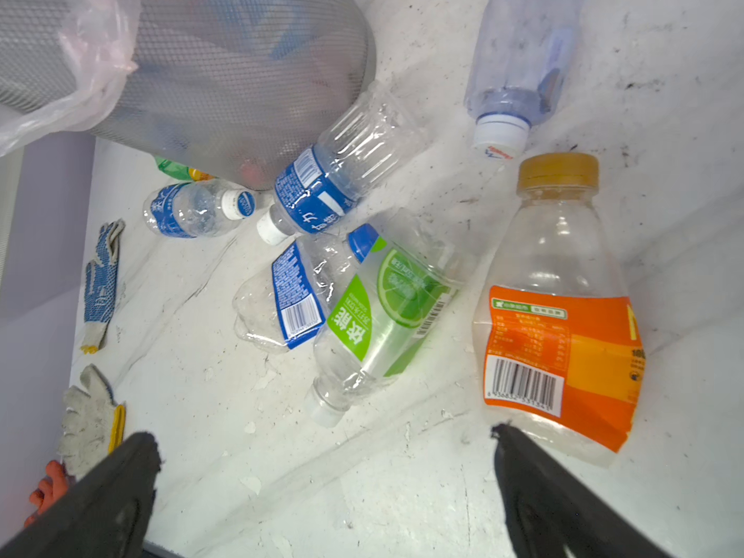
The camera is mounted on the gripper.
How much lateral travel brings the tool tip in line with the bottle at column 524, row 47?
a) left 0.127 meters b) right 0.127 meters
b)
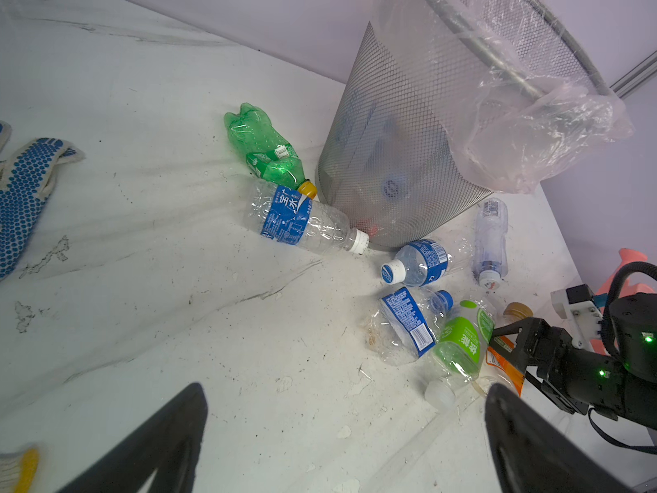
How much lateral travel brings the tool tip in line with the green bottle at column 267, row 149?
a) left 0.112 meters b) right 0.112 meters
a)
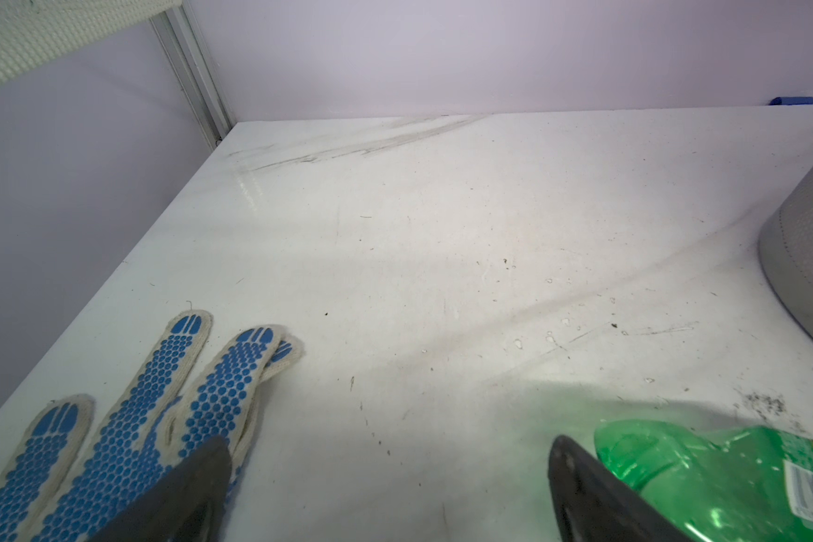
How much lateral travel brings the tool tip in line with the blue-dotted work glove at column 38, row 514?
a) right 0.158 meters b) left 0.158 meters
b)
